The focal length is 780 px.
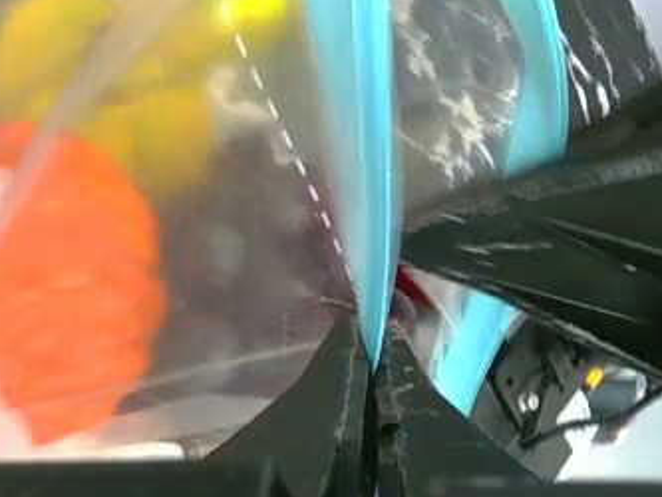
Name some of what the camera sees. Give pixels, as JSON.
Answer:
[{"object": "teal-blue zipper", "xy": [350, 54]}]

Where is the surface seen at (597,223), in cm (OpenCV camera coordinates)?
(6.2, -0.6, 17.6)

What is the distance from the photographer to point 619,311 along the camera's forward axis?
0.188 meters

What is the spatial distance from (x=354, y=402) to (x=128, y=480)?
0.071m

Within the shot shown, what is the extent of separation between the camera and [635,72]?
645mm

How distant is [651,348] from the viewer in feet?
0.615

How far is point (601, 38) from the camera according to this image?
0.619 m

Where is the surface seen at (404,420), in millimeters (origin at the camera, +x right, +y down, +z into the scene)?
(9, 22, 97)

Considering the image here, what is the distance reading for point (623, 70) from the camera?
63.5 cm

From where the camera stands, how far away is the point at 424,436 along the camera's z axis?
0.092 meters

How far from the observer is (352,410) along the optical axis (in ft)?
0.334

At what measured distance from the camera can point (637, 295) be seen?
0.605 feet

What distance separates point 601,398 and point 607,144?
46.0 cm

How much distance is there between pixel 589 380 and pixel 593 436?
1.70 inches
